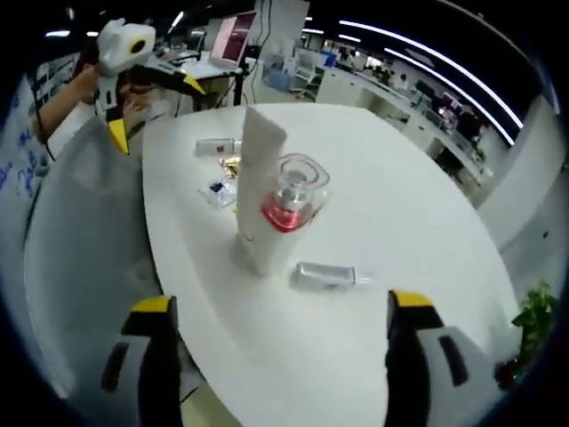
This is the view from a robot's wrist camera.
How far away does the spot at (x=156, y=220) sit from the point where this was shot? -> 10.1 inches.
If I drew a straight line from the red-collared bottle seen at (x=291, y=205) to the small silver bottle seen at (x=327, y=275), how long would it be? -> 5.3 inches.
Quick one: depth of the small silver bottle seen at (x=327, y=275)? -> 9.1 inches.
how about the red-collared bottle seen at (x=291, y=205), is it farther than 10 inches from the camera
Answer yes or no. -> No.
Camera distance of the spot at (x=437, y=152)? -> 71.3 inches.
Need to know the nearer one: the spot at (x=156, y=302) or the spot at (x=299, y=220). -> The spot at (x=156, y=302).
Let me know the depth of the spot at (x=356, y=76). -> 106.5 inches.
